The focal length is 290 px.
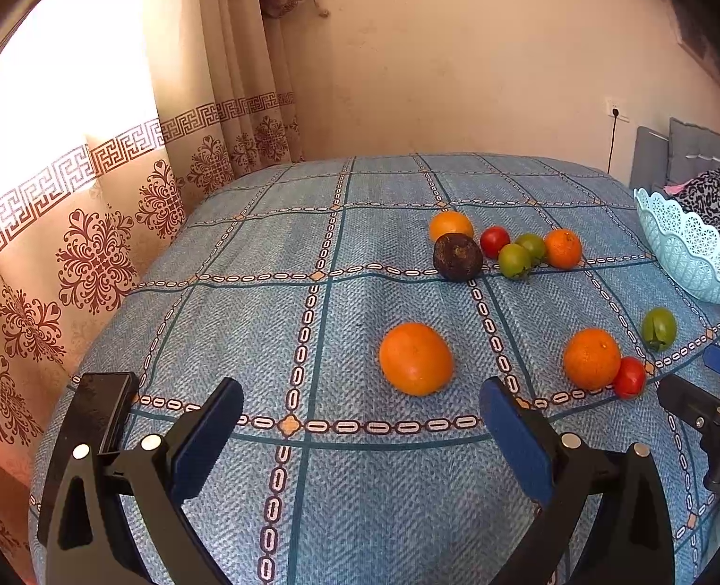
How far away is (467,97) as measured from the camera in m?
0.934

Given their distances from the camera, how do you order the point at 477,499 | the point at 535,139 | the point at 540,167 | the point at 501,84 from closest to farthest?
the point at 477,499, the point at 540,167, the point at 501,84, the point at 535,139

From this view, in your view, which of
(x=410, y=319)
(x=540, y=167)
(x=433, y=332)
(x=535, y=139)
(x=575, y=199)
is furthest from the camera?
(x=535, y=139)

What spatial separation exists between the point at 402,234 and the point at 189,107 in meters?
0.520

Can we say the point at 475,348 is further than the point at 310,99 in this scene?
No

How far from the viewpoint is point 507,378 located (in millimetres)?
150

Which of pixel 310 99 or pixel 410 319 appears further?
pixel 310 99

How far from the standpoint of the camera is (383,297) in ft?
0.693

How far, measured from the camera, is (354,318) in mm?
196

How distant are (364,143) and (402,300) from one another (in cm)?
109.4

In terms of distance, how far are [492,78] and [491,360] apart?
1245 millimetres

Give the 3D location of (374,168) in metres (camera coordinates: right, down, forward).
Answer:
(0.025, -0.204, 0.451)

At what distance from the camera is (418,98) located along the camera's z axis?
96.3cm

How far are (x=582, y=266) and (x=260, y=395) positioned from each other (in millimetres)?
293

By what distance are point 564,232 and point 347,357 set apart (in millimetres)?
216

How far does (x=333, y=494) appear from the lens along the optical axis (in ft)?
0.364

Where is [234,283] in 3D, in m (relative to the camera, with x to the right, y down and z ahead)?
(-0.111, -0.009, 0.241)

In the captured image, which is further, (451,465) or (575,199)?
(575,199)

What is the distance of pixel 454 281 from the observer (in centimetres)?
21.9

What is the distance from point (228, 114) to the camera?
0.533m

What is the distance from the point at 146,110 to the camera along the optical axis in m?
0.282

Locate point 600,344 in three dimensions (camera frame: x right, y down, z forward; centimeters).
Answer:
(13.9, 2.9, 12.3)

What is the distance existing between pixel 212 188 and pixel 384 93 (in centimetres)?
82.0
